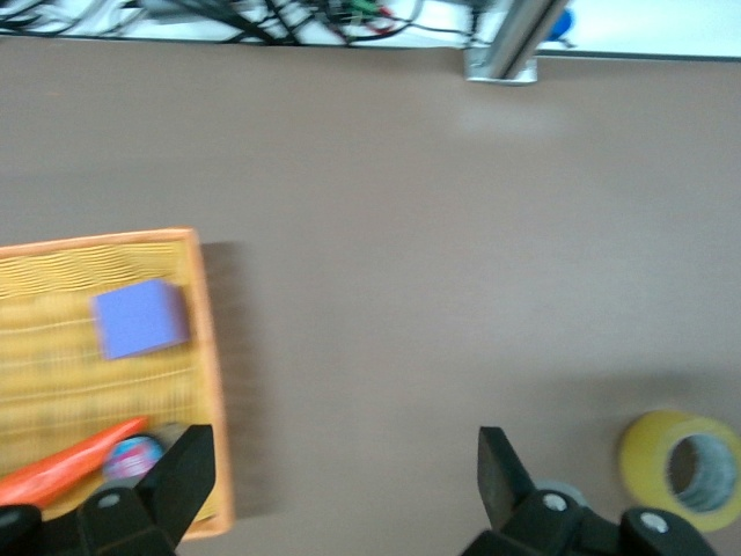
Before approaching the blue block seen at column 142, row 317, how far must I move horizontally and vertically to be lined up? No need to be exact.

201 millimeters to the left, 9 millimeters up

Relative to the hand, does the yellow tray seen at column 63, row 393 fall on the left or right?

left

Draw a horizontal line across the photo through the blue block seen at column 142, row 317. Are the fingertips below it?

yes

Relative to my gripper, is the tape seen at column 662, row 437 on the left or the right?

right

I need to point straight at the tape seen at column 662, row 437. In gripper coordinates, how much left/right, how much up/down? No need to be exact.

305 millimeters to the right, 121 millimeters down

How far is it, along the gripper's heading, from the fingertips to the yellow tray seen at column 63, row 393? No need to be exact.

282 millimeters

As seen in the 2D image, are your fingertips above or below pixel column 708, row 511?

above

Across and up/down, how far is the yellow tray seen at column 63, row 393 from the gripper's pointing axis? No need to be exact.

307 millimeters to the left, 75 millimeters down

